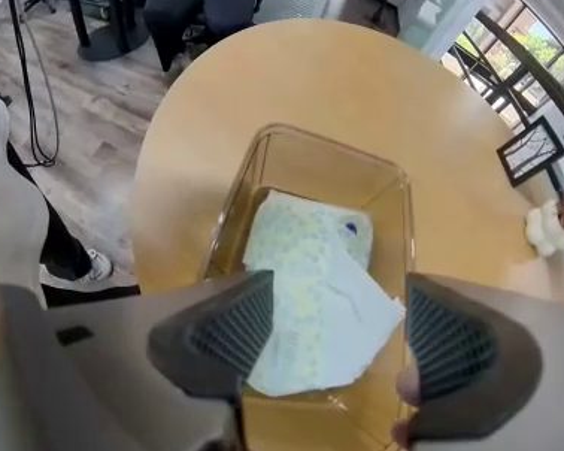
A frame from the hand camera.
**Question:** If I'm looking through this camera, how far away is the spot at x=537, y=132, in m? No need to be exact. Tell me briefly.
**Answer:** From the viewpoint of this photo, the spot at x=537, y=132 is 0.25 metres away.

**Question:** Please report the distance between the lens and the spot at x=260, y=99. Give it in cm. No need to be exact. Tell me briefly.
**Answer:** The distance between the lens and the spot at x=260, y=99 is 27 centimetres.

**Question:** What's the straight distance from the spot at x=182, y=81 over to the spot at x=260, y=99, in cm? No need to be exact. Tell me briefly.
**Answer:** The estimated distance from the spot at x=260, y=99 to the spot at x=182, y=81 is 11 centimetres.

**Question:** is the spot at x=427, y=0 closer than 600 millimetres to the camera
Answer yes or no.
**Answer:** no

